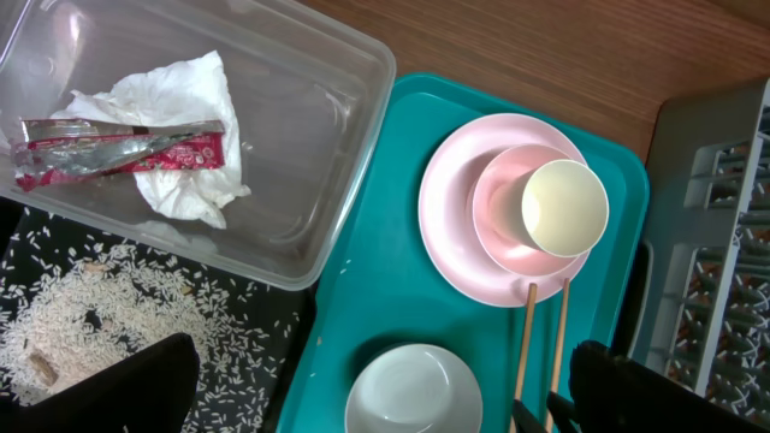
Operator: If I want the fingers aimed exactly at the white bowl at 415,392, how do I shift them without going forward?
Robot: Right: 28 mm; down: 243 mm
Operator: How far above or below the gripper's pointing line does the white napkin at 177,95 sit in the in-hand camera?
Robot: Up: 22 mm
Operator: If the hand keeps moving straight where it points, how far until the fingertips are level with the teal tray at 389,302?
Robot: 231 mm
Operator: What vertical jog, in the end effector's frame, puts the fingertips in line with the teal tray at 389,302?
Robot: Down: 166 mm
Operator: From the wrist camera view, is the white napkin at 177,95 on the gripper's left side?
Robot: Yes
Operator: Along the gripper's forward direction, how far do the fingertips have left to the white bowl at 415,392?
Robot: 191 mm
